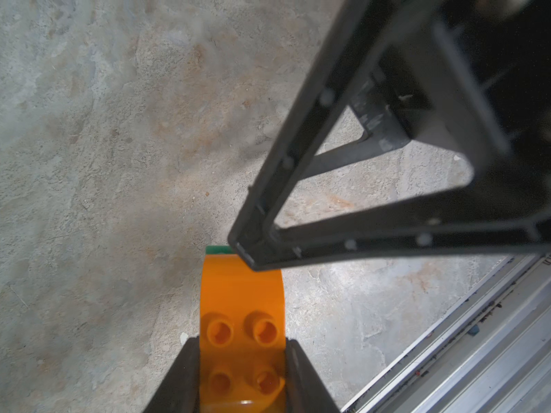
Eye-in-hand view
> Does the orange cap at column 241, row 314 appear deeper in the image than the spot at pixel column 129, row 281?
no
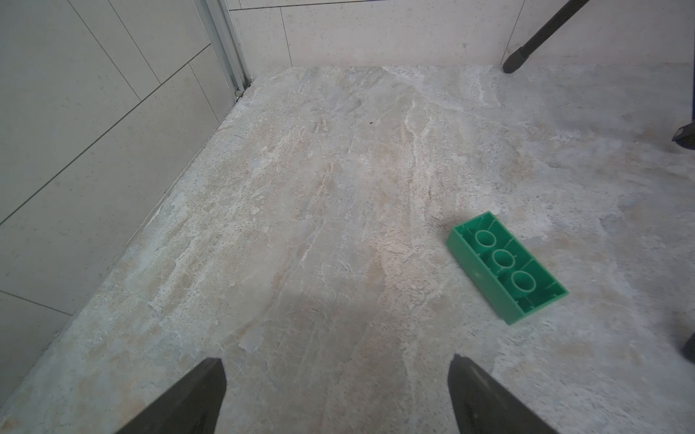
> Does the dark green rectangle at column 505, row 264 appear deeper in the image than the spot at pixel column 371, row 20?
no
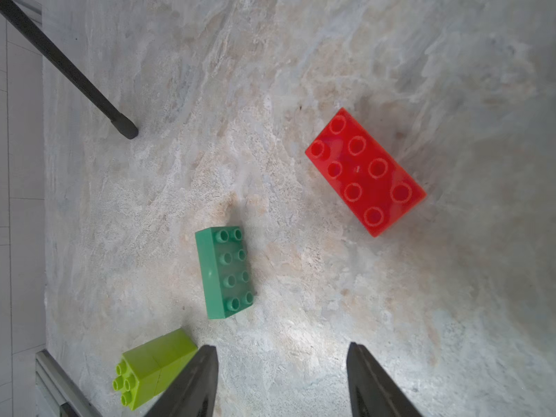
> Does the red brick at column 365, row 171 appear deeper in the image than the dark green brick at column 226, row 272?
no
